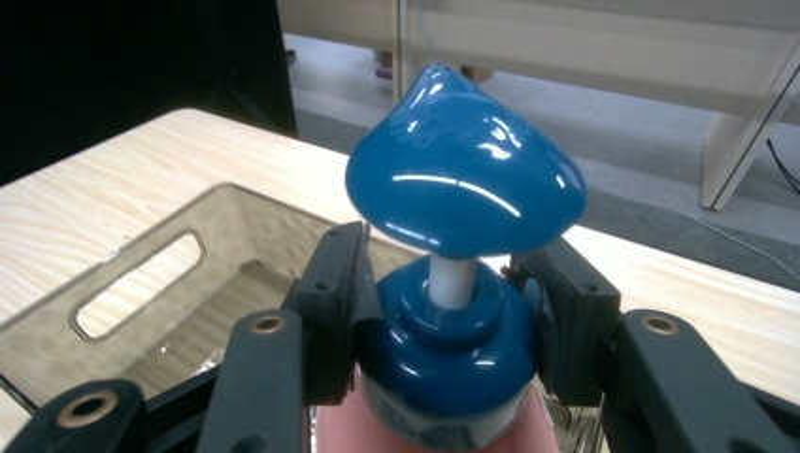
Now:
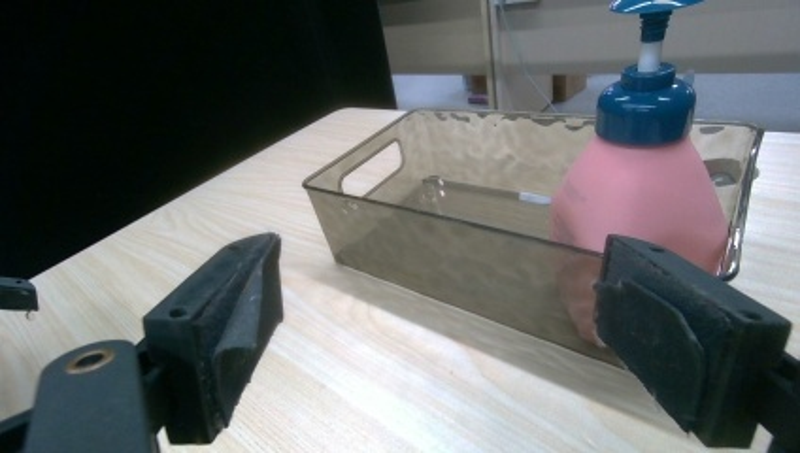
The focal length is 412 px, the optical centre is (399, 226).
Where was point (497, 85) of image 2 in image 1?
[402, 66]
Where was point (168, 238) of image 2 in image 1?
out of view
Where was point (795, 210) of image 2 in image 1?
hidden
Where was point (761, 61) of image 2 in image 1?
[642, 86]
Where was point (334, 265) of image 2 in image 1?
hidden
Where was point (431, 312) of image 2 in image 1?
out of view
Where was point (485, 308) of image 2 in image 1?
out of view
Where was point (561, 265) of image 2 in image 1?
out of view
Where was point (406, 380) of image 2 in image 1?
out of view
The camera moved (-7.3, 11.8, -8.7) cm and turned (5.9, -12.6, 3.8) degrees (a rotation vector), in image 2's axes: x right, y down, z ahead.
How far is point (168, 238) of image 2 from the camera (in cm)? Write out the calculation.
Match in image 1: out of view, so can't triangulate
Depth by eye ≈ 44.2 cm
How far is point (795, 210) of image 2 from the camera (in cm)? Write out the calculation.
Match in image 1: hidden, so can't triangulate
Depth by eye ≈ 28.6 cm
